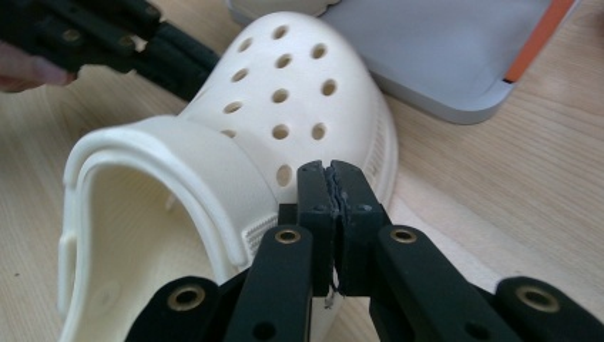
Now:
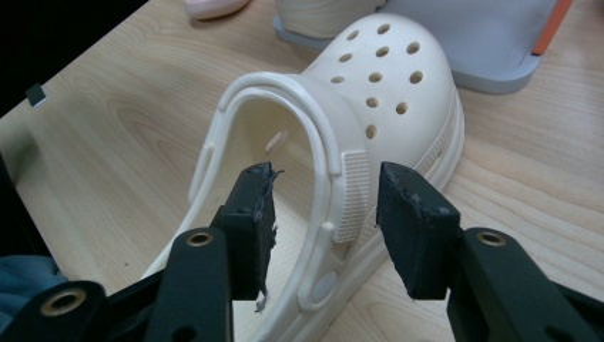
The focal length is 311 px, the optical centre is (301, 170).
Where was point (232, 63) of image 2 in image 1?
hidden
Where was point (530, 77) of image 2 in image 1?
[498, 108]
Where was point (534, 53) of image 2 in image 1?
[507, 79]
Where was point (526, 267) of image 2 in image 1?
on the gripper
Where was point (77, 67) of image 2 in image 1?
hidden
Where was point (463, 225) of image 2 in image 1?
hidden
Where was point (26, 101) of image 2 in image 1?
out of view
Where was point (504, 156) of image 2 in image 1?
[446, 205]
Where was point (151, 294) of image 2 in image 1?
on the gripper
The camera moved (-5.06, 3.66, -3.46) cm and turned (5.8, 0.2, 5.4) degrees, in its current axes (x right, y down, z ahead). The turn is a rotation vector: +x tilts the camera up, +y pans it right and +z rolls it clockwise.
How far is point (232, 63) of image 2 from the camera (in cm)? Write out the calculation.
In image 1: hidden, so can't triangulate
Depth ≈ 32.5 cm
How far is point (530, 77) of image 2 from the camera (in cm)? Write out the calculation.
In image 1: (498, 108)
Lens distortion: small
Corrected for the turn = (498, 108) rotated by (-5.8, -0.2, -5.4) degrees = (488, 123)
Shift in y = 123 − 77 = 46 px
Pixels from centre = 123 − 170 = -47 px
Depth = (focal length × move down − pixels from centre × move ahead) / shift = (311 × 3.66 − (-47) × (-3.46)) / 46 = (1138.26 − 162.62) / 46 = 975.64 / 46 = 21.2 cm
